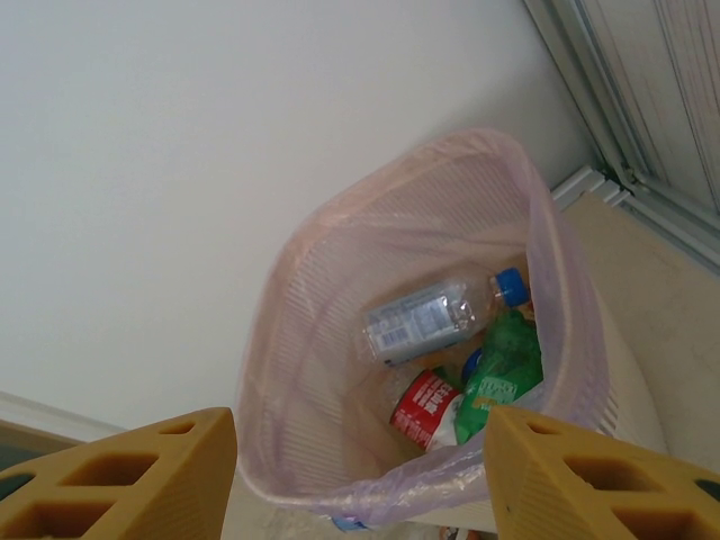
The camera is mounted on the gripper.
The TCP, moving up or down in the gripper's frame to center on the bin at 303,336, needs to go 15.7 cm down.
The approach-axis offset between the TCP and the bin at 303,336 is 25.0 cm.
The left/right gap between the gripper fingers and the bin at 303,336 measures 5.1 cm left.
